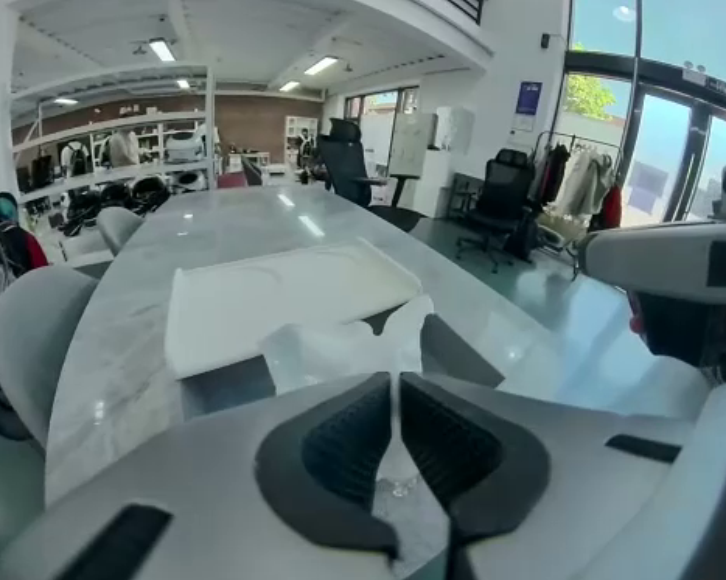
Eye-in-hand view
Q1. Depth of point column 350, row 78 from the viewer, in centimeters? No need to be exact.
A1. 400 cm

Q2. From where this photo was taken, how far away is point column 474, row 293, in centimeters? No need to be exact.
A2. 39 cm

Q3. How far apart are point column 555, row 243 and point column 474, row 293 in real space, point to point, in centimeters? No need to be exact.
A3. 320 cm

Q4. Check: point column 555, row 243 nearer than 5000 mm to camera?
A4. yes

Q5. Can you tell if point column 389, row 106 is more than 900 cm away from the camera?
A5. no

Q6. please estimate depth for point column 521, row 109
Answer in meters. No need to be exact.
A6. 2.05 m

